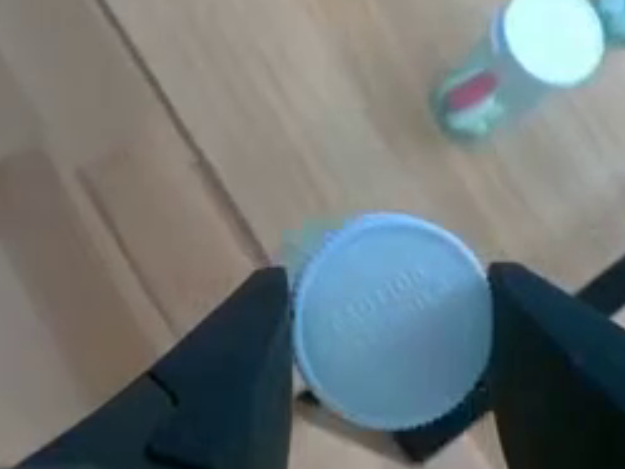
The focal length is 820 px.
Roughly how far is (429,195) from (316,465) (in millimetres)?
175

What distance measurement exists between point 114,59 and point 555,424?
34.1 cm

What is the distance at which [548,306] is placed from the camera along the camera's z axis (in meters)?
0.09

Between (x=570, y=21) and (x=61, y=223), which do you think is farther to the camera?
(x=61, y=223)

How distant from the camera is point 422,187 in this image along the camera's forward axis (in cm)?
25.0

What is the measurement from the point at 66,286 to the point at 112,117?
80mm

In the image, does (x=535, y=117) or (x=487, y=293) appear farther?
(x=535, y=117)

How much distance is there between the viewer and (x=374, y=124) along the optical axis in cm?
25.0

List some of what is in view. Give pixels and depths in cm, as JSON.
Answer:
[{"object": "white-capped medicine bottle", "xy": [389, 318], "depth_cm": 10.3}, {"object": "green bottles", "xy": [555, 46], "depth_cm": 19.4}]

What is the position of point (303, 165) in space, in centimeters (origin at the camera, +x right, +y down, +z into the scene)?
(-0.2, -2.1, 24.3)

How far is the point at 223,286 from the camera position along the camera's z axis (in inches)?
14.95

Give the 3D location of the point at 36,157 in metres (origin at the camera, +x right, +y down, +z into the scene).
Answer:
(-0.126, -0.035, 0.371)

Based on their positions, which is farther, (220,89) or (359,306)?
(220,89)

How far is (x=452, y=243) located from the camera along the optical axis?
10.3cm

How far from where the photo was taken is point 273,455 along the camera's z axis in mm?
86

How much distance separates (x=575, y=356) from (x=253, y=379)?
31mm

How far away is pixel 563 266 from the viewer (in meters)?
0.25

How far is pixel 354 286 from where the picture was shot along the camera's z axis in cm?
10.3
